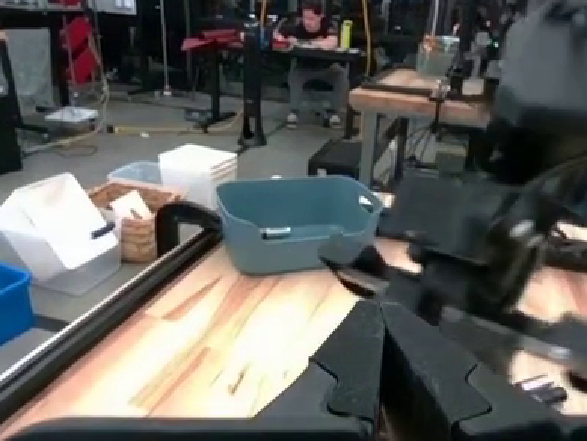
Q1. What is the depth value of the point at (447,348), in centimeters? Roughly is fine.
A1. The z-distance from the camera to the point at (447,348) is 8cm.

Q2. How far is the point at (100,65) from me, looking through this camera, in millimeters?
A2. Along the camera's viewing axis, the point at (100,65) is 4865mm out.

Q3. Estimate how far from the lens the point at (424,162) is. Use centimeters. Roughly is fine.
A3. The camera sees the point at (424,162) at a depth of 316cm.

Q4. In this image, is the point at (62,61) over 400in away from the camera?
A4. No

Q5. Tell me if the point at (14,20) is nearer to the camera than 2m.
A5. No

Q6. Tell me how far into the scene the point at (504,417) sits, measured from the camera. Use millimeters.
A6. The range from the camera to the point at (504,417) is 55mm.

